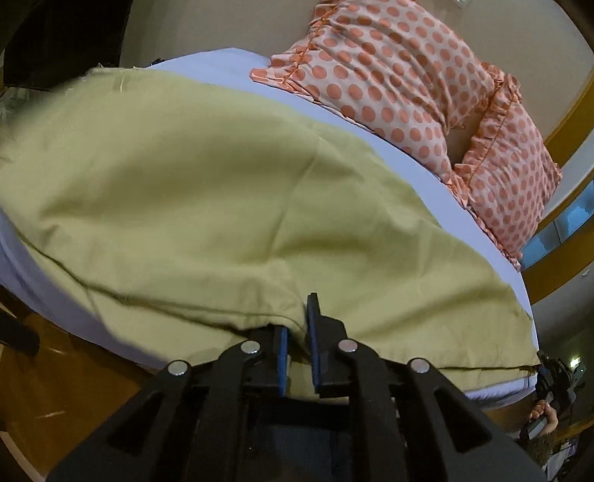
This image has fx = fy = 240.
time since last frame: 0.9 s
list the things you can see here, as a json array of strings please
["olive-yellow blanket", "pale blue sheet", "polka dot pillows", "black gripper in the foreground", "second gripper at the right", "hand", "brown floor"]
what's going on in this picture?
a black gripper is pinching the edge of an olive-yellow blanket spread over a bed, with two pillows at the far side and another gripper holding the blanket on the right.
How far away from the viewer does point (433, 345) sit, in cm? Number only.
16.1
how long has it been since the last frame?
0.9 s
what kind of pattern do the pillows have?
they have reddish-orange polka dots on a pale background.
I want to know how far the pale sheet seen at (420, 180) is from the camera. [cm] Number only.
36.2
